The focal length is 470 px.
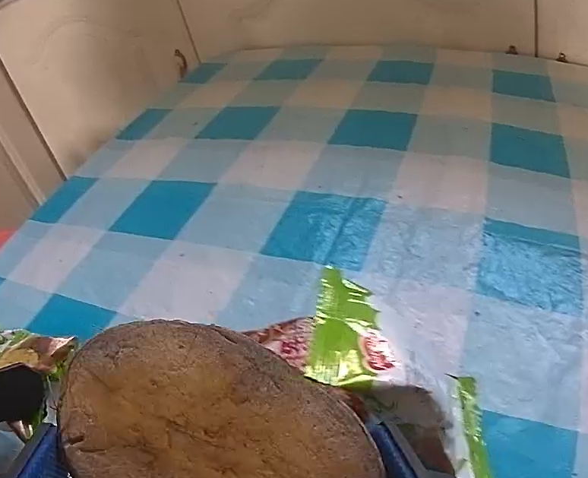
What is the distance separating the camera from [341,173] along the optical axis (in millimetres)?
291

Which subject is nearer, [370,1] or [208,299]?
[208,299]

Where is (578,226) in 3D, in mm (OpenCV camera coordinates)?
(159, -12, 226)

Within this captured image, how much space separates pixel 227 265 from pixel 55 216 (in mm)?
165

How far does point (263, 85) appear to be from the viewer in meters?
0.426

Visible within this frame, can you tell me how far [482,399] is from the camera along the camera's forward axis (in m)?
0.164

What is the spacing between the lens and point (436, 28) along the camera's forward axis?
0.434 metres

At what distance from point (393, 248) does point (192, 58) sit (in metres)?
0.452

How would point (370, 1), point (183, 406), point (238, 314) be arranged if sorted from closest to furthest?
1. point (183, 406)
2. point (238, 314)
3. point (370, 1)

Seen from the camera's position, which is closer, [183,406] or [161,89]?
[183,406]

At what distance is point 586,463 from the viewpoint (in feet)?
0.441

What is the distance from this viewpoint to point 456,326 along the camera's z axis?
0.192m

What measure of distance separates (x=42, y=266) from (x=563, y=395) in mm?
301

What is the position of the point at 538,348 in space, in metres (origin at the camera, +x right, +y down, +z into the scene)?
(0.106, 0.042, 0.176)

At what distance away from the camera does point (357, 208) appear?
262 mm

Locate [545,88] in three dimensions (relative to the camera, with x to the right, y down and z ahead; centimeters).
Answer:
(22.2, -13.7, 35.4)

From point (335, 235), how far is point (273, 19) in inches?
13.94

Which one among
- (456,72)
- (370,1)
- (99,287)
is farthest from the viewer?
(370,1)

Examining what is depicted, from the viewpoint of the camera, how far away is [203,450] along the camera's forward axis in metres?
0.095

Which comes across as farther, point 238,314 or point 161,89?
point 161,89

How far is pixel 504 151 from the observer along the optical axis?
0.288 metres

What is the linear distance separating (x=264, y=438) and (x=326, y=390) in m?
0.021
